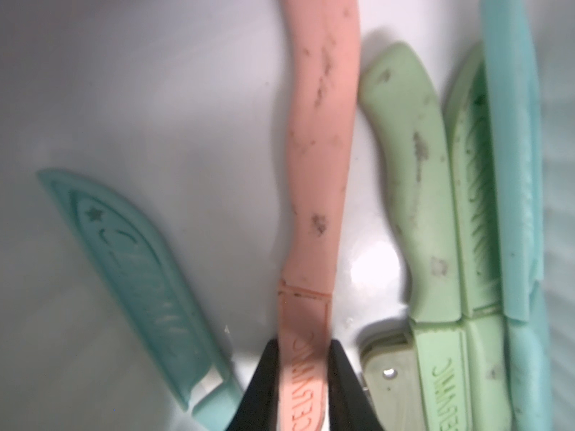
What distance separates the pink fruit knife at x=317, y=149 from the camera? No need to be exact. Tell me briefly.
About 6 cm from the camera.
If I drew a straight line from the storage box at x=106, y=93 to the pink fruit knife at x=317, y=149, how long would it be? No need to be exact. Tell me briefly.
Around 6 cm.
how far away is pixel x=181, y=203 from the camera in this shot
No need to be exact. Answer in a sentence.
I'd say 8 cm.
